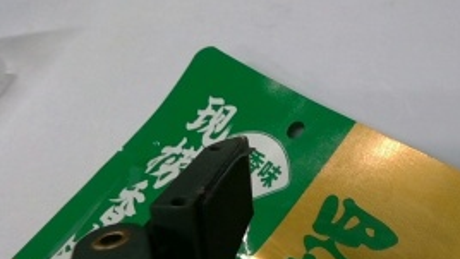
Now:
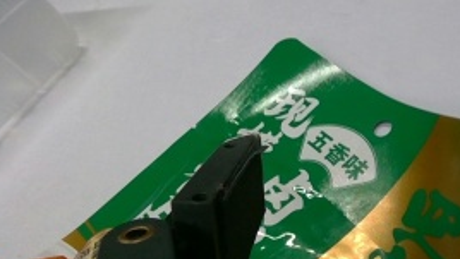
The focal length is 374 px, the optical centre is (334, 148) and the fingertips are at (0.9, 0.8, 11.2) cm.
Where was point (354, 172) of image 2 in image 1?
[268, 179]
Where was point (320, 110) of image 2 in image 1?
[237, 118]
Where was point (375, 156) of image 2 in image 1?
[287, 161]
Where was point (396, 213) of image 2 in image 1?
[307, 219]
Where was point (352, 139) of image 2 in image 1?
[267, 145]
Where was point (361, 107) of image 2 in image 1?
[275, 110]
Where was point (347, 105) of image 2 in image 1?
[263, 110]
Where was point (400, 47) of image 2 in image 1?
[321, 54]
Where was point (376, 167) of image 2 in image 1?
[289, 172]
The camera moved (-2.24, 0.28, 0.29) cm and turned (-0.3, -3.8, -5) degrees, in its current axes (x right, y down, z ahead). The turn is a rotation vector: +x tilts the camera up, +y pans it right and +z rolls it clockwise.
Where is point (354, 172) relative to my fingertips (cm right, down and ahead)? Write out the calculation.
Match in image 1: (268, 179)
Lens distortion: small
With the camera's turn undone = (268, 179) rotated by (0.3, 3.8, 5) degrees = (291, 172)
Shift in x = 291 − 354 = -63 px
Pixels from centre = 291 − 334 = -43 px
Depth = (focal length × move right − pixels from centre × move ahead) / shift = (374 × (-2.24) − (-43) × 0.29) / (-63) = (-837.76 − (-12.47)) / (-63) = -825.29 / (-63) = 13.1 cm
Right of the camera = (x − centre x) × depth / focal length = (354 − 334) × 13.1 / 374 = 0.7 cm
Down from the camera = (y − centre y) × depth / focal length = (172 − 148) × 13.1 / 374 = 0.8 cm
Offset = (right, down, depth) − fingertips = (0.7, 0.8, 13.1) − (0.9, 0.8, 11.2) = (-0.2, 0.0, 1.9) cm
Between the fingers? no
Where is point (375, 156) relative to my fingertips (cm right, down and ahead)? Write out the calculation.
Match in image 1: (287, 161)
Lens distortion: small
With the camera's turn undone = (287, 161) rotated by (0.3, 3.8, 5) degrees = (311, 156)
Shift in x = 311 − 375 = -64 px
Pixels from centre = 311 − 334 = -23 px
Depth = (focal length × move right − pixels from centre × move ahead) / shift = (374 × (-2.24) − (-23) × 0.29) / (-64) = (-837.76 − (-6.67)) / (-64) = -831.09 / (-64) = 13.0 cm
Right of the camera = (x − centre x) × depth / focal length = (375 − 334) × 13.0 / 374 = 1.4 cm
Down from the camera = (y − centre y) × depth / focal length = (156 − 148) × 13.0 / 374 = 0.3 cm
Offset = (right, down, depth) − fingertips = (1.4, 0.3, 13.0) − (0.9, 0.8, 11.2) = (0.5, -0.5, 1.8) cm
Between the fingers? no
